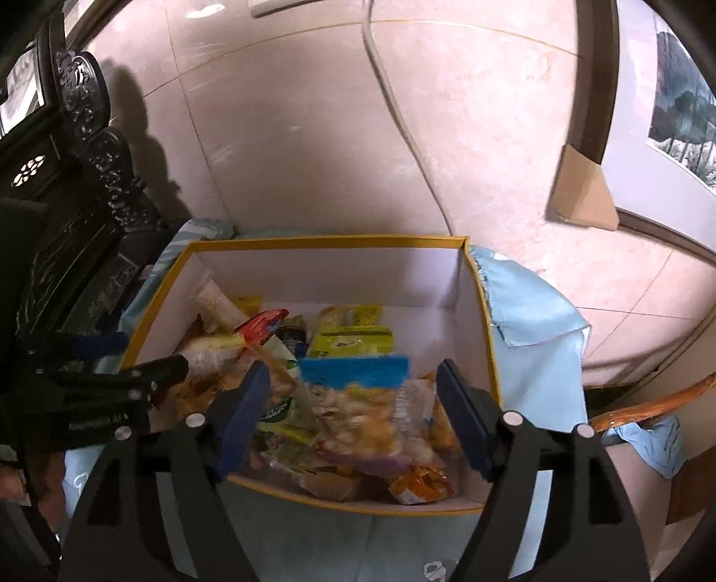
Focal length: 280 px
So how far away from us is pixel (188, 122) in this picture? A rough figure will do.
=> roughly 11in
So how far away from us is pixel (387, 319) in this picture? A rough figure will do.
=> roughly 13in
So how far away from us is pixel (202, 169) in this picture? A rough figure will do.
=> roughly 13in
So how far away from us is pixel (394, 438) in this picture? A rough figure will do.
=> roughly 7in
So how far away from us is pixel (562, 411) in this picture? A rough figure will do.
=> roughly 9in
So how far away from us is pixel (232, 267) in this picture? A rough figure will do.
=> roughly 12in
